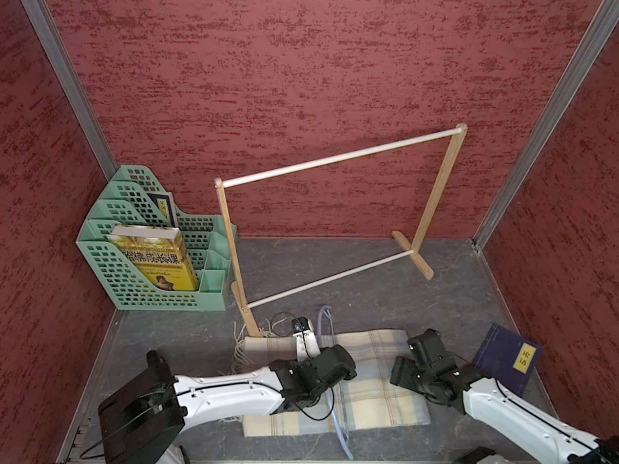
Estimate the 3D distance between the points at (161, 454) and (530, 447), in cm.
50.9
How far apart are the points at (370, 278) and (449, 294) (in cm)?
24.5
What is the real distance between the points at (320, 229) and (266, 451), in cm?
72.4
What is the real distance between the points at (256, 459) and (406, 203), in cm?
87.0
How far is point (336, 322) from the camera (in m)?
1.027
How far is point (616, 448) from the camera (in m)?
0.433
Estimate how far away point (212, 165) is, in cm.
104.1
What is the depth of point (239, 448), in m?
0.811
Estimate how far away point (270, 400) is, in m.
0.550
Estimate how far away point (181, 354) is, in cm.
95.8
